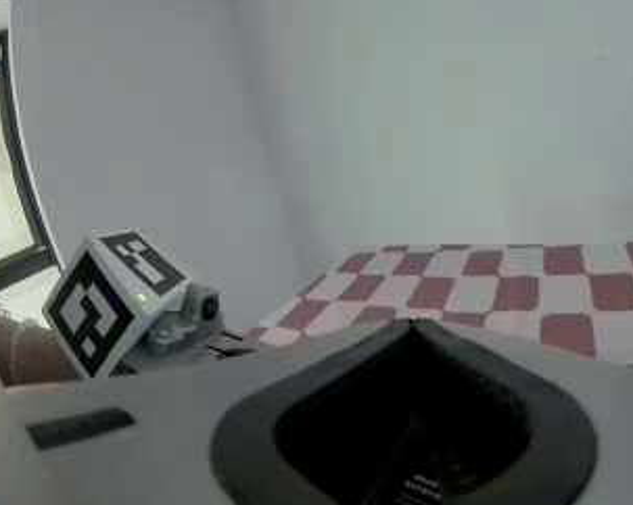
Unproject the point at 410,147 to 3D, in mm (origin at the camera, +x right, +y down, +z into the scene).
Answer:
(344, -391, 1104)

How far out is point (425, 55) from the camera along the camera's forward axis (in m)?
0.884

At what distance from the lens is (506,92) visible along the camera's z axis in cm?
77.7

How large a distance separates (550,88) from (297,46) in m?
1.055

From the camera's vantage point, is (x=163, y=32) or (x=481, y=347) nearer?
(x=481, y=347)

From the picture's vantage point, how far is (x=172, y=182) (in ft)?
4.482

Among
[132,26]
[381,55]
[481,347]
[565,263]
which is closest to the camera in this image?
[481,347]

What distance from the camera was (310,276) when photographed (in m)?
1.906

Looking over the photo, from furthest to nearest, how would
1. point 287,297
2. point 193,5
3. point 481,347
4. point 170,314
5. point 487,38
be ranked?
1. point 287,297
2. point 193,5
3. point 487,38
4. point 170,314
5. point 481,347

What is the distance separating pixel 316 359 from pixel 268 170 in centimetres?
165.1

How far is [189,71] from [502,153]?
139.7cm

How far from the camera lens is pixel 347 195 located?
1427 mm

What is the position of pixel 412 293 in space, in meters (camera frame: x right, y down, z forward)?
(0.155, 0.072, 0.521)

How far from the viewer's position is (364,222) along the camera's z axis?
1446 mm

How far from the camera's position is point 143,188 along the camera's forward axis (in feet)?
4.246

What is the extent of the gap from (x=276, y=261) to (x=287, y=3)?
126.9 cm

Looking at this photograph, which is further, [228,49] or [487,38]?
[228,49]

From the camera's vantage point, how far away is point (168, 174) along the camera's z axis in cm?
135.2

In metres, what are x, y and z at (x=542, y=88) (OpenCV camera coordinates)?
(0.671, -0.476, 0.698)

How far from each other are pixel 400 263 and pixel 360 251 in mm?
135

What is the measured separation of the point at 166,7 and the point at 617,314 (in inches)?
72.33

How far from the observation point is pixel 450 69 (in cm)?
85.6

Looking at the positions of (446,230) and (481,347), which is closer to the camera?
(481,347)
